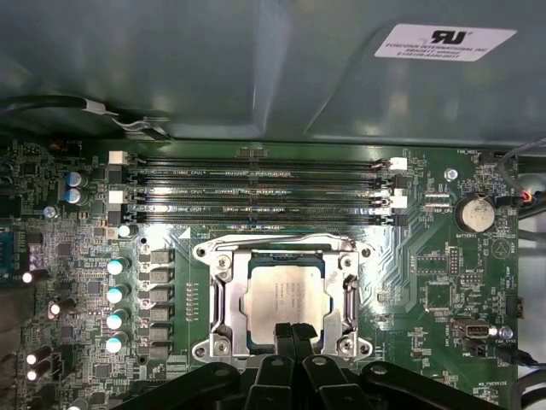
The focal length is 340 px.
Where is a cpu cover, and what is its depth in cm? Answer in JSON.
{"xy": [235, 295], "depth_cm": 18.4}
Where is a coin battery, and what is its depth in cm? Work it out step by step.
Location: (473, 214)
Endpoints: (454, 212), (495, 212)
Size in the image = 495 − 454 = 41 px
True size ≈ 2.3 cm
Depth = focal length × true size / size in the image = 340 × 2.3 / 41 = 19.1 cm
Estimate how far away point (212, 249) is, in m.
0.19
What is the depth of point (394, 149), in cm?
19.8
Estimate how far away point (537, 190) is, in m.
0.22
